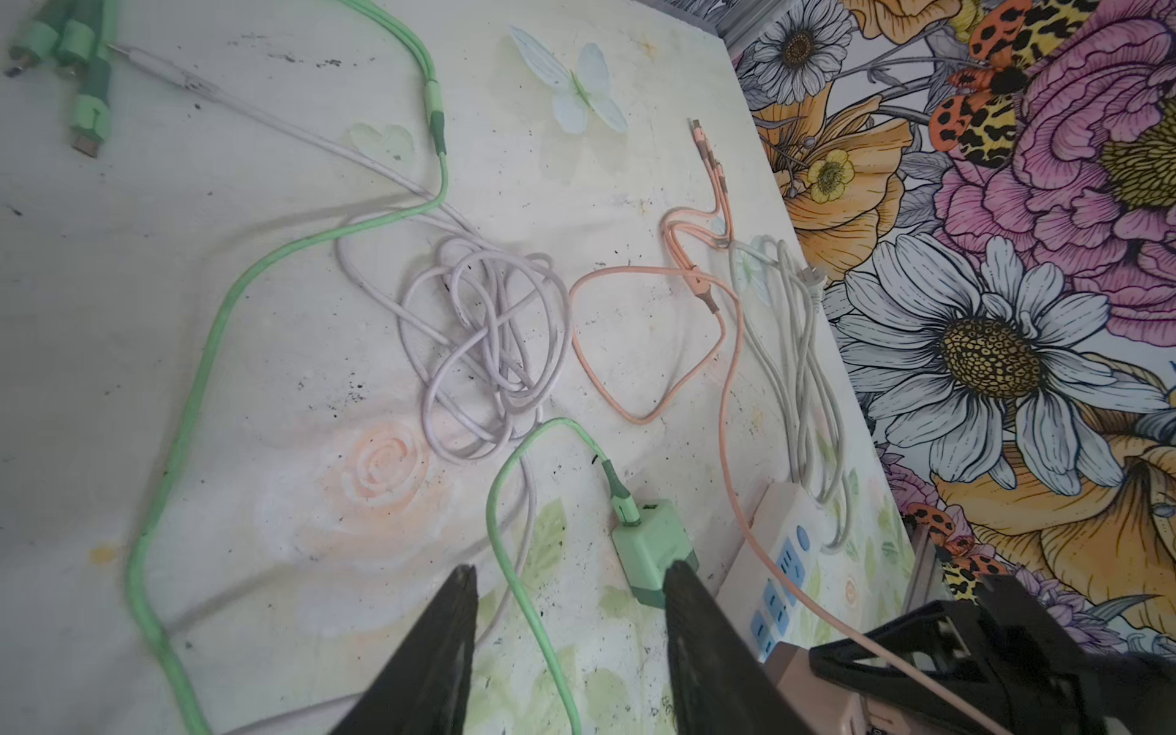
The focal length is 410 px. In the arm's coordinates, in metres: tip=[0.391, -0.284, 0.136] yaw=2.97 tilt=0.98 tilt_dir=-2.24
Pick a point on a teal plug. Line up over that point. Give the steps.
Teal plug: pixel (651, 539)
Spot straight below the gripper: (411, 556)
Offset right in the picture ≈ 0.129 m
Offset up in the picture ≈ 0.003 m
Picture right, in the arm's axes = (cos(yaw), sin(yaw)) = (cos(2.97), sin(2.97)) = (-0.985, 0.171)
Picture up, in the arm's axes = (-sin(yaw), cos(yaw)) = (-0.171, -0.985)
Move = offset right × picture right + offset up × picture up = 0.129 × (-0.985, 0.171) + 0.003 × (-0.171, -0.985) = (-0.128, 0.019) m
Target = tip + move = (0.391, -0.284) + (-0.128, 0.019) = (0.263, -0.265) m
Distance to move = √((-0.128)² + 0.019²) = 0.129 m
Lined up before moving (within 0.02 m)? 0.129 ≥ 0.02, so no
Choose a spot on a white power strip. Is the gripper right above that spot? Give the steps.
White power strip: pixel (790, 524)
Spot straight below the gripper: (411, 556)
Offset right in the picture ≈ 0.280 m
Offset up in the picture ≈ 0.009 m
Picture right, in the arm's axes = (cos(yaw), sin(yaw)) = (cos(2.97), sin(2.97)) = (-0.985, 0.171)
Picture up, in the arm's axes = (-sin(yaw), cos(yaw)) = (-0.171, -0.985)
Move = offset right × picture right + offset up × picture up = 0.280 × (-0.985, 0.171) + 0.009 × (-0.171, -0.985) = (-0.277, 0.039) m
Target = tip + move = (0.391, -0.284) + (-0.277, 0.039) = (0.114, -0.245) m
Distance to move = √((-0.277)² + 0.039²) = 0.280 m
Lined up (within 0.02 m)? 0.280 ≥ 0.02, so no
